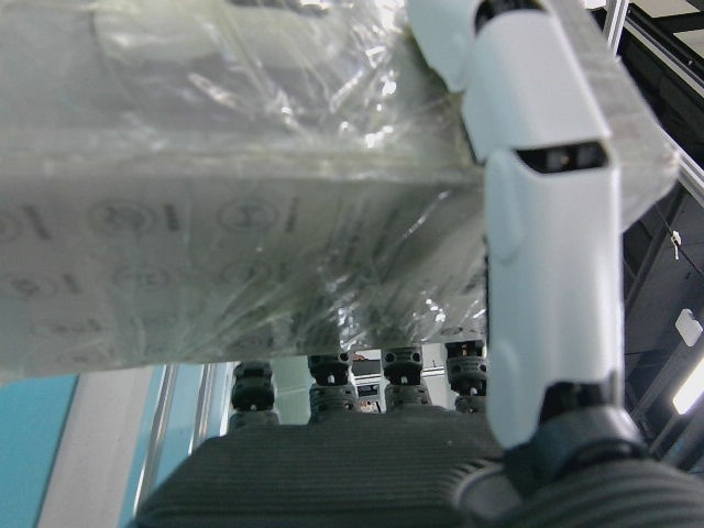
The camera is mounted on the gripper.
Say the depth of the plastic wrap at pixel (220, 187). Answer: 9.3 cm
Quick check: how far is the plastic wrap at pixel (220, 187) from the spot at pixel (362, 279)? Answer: 5.0 cm
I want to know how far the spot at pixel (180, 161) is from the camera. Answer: 8.9 cm
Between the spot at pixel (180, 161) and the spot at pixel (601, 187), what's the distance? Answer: 6.9 cm
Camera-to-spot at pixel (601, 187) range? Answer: 7.9 cm
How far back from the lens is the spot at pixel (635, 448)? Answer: 7.4 cm
